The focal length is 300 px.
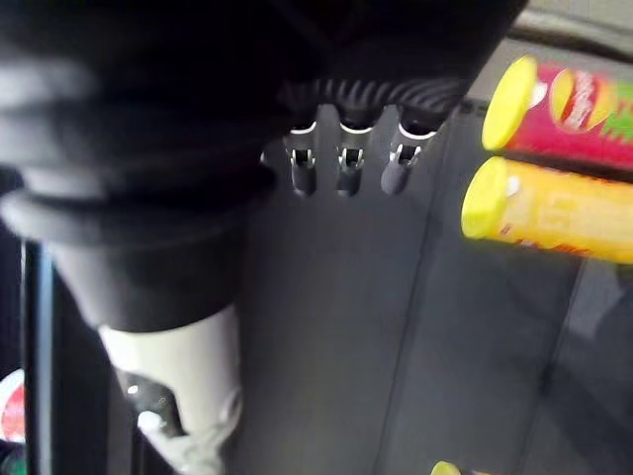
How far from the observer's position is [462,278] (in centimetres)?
42.4

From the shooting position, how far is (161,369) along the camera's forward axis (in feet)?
0.215

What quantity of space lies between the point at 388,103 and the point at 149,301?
70 mm

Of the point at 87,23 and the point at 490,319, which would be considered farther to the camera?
the point at 490,319

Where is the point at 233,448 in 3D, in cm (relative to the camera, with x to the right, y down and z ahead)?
(-2.1, 5.7, 8.6)

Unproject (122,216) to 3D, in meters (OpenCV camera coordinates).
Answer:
(-0.029, -0.005, 0.047)

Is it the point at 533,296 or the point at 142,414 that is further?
the point at 533,296

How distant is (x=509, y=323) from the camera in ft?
1.370

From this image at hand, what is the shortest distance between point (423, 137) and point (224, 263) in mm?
95

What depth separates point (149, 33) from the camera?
0.119 feet

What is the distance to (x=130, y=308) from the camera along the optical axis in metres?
0.057

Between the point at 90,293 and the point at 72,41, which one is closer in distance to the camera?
the point at 72,41

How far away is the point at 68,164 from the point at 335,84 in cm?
5.2

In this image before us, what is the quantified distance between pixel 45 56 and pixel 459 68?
7.4cm

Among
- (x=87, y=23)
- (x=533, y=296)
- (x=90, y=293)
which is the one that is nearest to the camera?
(x=87, y=23)

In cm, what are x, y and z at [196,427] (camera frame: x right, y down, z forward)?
(-2.8, 4.4, 7.4)

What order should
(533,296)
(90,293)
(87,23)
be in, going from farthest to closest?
(533,296) > (90,293) > (87,23)

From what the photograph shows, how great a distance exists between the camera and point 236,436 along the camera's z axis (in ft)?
0.281

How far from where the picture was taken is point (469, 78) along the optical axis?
71 millimetres

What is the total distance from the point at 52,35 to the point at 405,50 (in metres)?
0.057

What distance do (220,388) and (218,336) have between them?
0.015 metres

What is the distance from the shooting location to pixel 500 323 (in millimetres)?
420

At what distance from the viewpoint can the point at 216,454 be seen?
0.259ft
